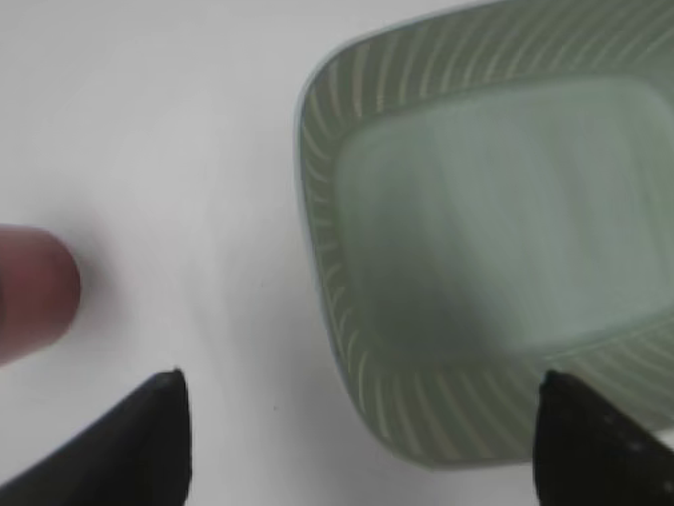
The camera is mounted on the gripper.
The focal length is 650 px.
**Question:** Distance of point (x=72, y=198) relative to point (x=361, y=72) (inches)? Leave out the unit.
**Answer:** 5.7

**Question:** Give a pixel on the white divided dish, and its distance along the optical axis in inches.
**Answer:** Not visible.

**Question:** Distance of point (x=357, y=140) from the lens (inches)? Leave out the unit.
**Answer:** 12.1

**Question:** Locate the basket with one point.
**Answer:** (x=522, y=212)

